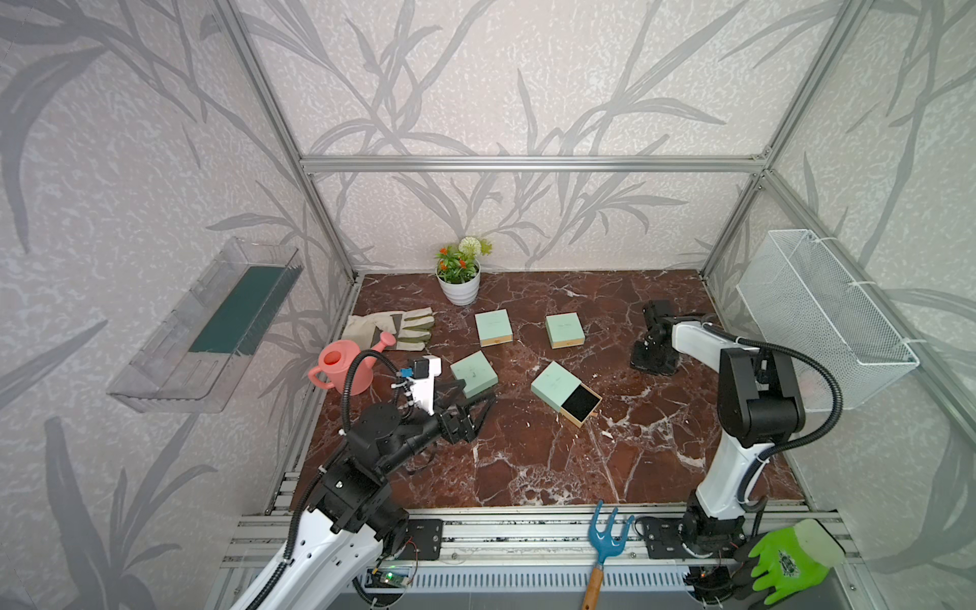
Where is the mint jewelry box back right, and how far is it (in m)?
(565, 330), 1.055 m
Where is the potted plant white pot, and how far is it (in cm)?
(466, 293), 109.5 cm
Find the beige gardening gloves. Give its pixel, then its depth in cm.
(411, 329), 107.9 cm
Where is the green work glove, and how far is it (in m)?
(794, 559), 0.715 m
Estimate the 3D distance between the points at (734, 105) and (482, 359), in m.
0.86
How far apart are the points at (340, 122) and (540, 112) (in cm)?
47.8
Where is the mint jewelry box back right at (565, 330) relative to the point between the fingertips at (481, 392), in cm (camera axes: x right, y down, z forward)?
20.5, -8.8, 37.2
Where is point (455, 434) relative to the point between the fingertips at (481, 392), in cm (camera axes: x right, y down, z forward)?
-3.5, 4.9, -8.2
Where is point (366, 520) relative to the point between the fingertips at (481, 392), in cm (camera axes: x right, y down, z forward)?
-14.9, 14.3, -15.6
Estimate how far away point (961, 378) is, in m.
0.57
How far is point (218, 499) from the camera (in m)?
0.73
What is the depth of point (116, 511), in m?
0.54
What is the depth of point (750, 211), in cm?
105.2
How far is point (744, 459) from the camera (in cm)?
55.7
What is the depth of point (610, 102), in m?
0.87
